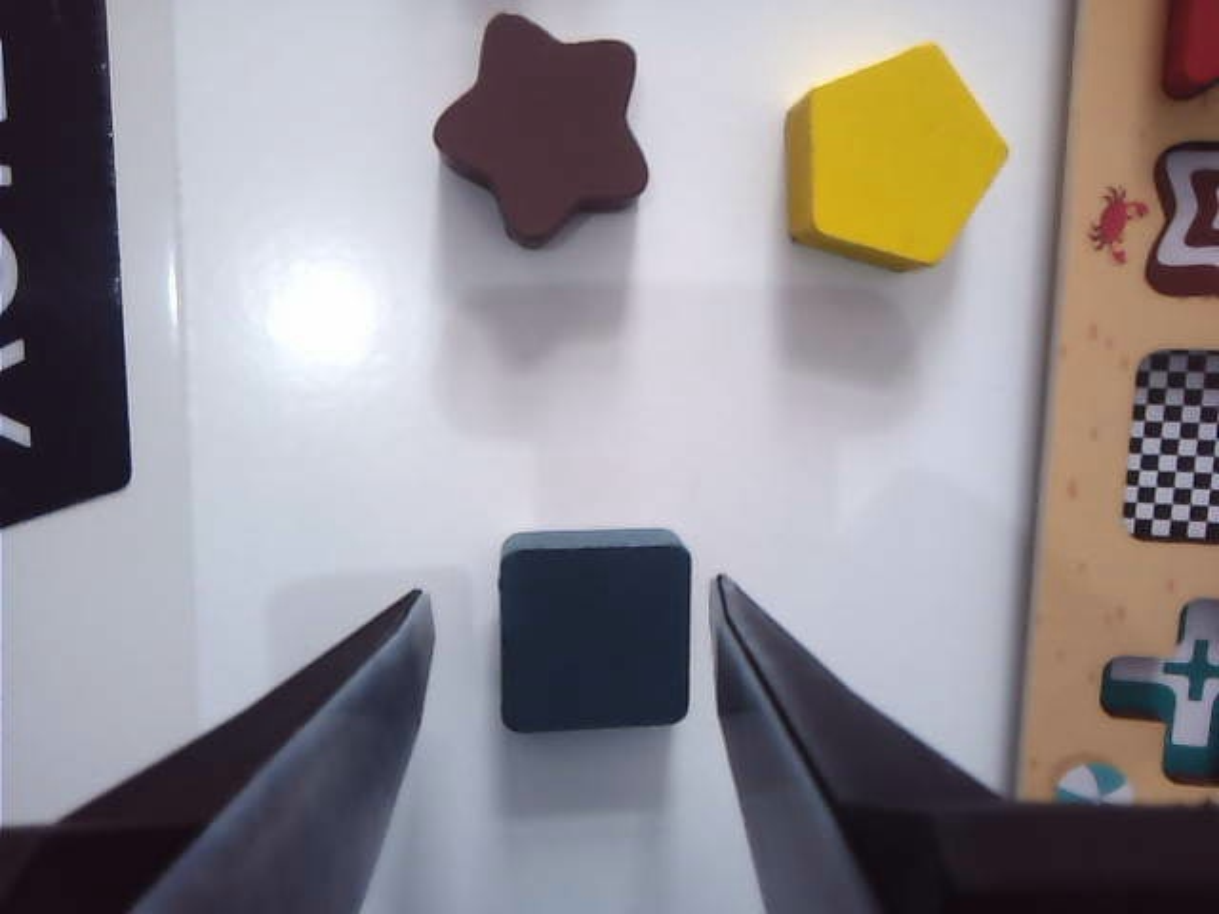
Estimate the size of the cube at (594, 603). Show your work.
True size: about 3.5 cm
Endpoints: (594, 530), (594, 728)
Size in pixels = 728 - 530 = 198 px
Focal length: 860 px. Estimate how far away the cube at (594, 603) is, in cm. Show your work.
Distance = focal length * true size / size in pixels = 860 * 3.5 / 198 = 15.2 cm
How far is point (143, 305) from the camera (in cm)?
15.1
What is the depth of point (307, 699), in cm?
8.2
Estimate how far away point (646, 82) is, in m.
0.156
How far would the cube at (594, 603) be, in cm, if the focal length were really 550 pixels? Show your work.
Distance = focal length * true size / size in pixels = 550 * 3.5 / 198 = 9.7 cm
